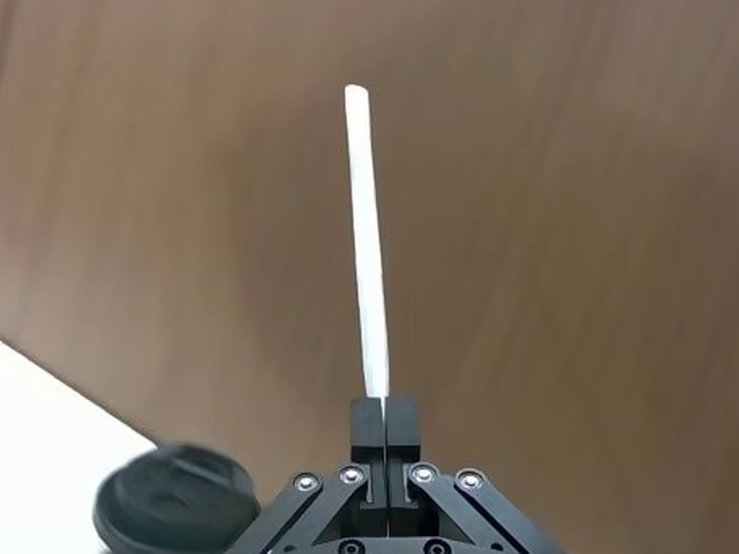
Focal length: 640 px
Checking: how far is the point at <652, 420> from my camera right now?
39.1 cm
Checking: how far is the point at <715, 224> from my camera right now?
36.9 cm
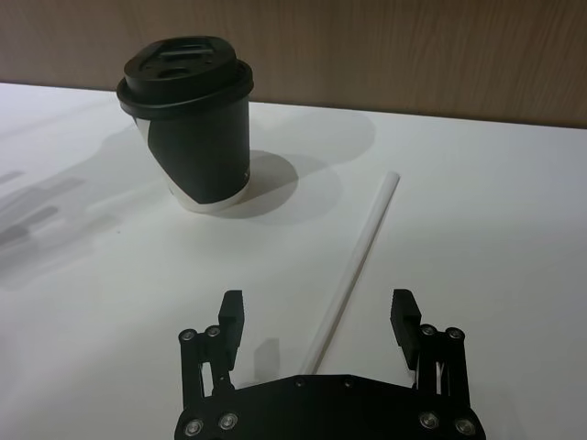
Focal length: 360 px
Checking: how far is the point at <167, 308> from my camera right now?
22.2 cm
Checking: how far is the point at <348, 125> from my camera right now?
37.4 cm
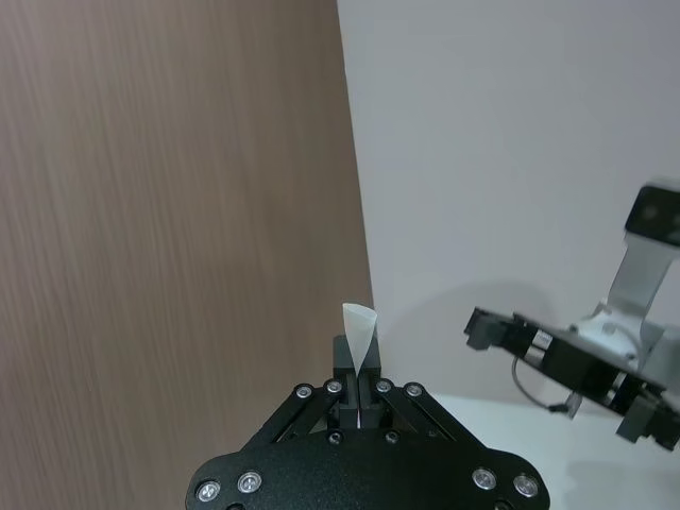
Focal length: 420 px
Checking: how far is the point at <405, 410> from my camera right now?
14.9 cm
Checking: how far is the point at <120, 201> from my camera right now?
41.1 cm
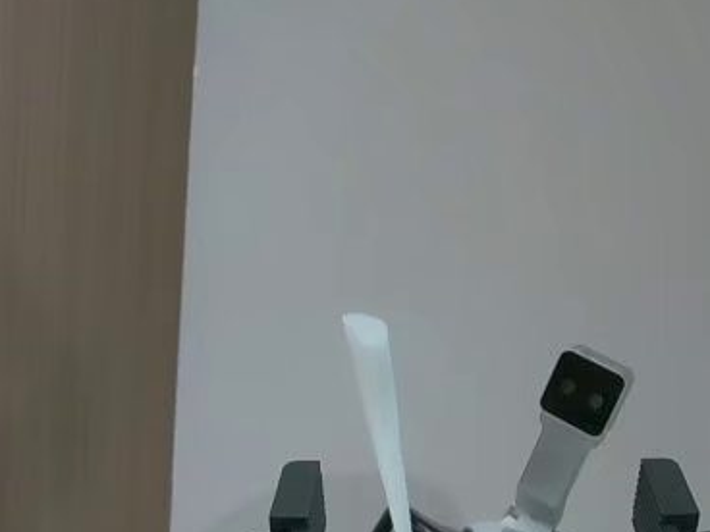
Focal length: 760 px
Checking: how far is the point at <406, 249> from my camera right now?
83.0 cm
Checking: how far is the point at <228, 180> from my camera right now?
88.0 cm
